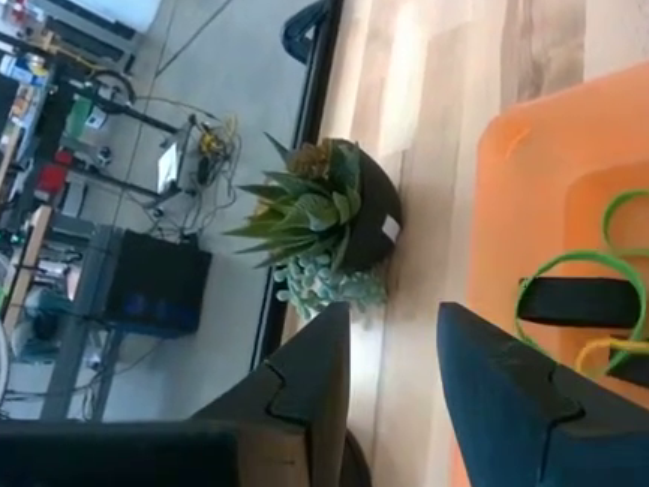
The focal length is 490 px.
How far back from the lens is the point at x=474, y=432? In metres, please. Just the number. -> 0.082
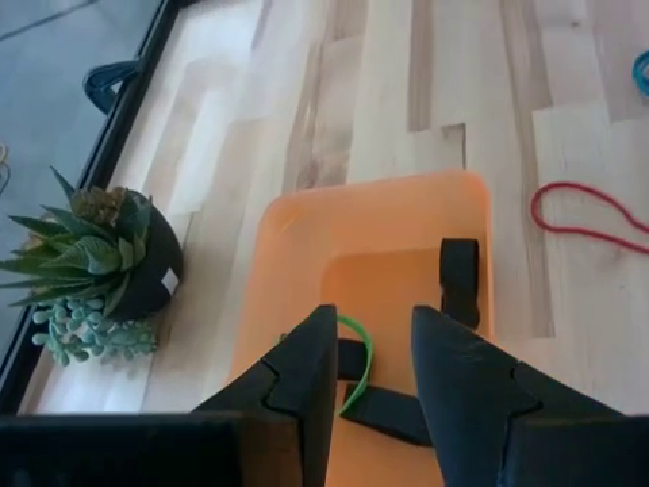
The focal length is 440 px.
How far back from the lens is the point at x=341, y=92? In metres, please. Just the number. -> 0.376
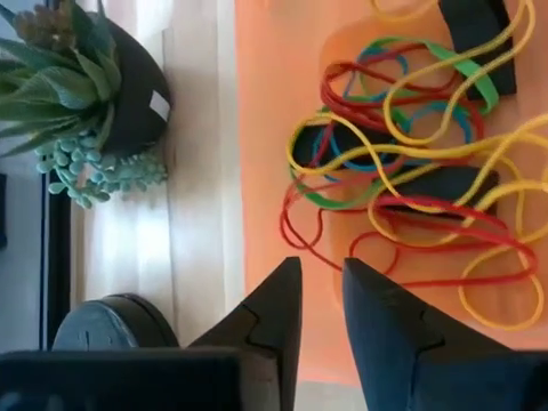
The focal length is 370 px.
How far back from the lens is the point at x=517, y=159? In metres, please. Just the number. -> 0.161
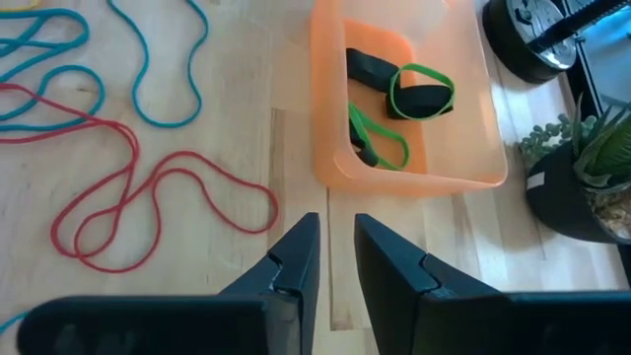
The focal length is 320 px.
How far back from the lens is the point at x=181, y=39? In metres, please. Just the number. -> 0.228
